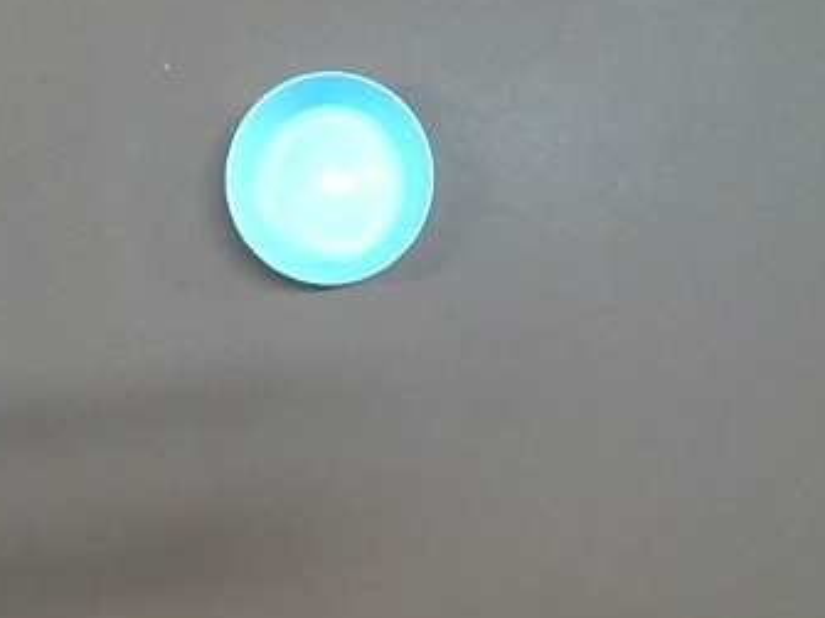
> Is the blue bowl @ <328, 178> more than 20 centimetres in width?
No
